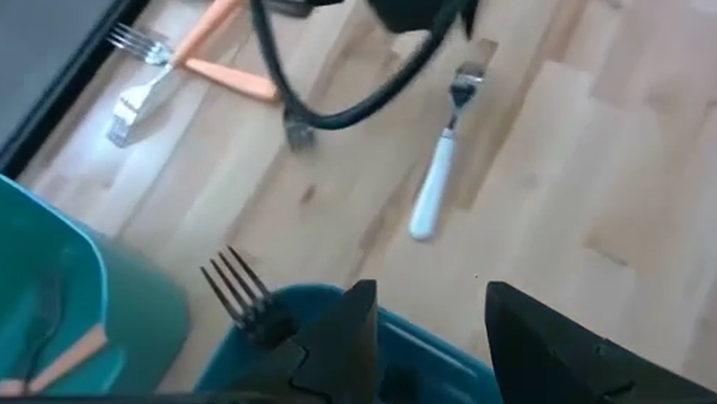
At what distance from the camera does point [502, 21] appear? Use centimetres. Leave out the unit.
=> 41.3
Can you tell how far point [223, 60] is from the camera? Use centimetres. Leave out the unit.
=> 46.5
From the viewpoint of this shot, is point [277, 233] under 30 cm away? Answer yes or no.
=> No
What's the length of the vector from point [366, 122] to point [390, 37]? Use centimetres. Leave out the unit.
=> 9.0
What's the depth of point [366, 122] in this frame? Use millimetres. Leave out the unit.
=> 408
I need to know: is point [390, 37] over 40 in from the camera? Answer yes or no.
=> No
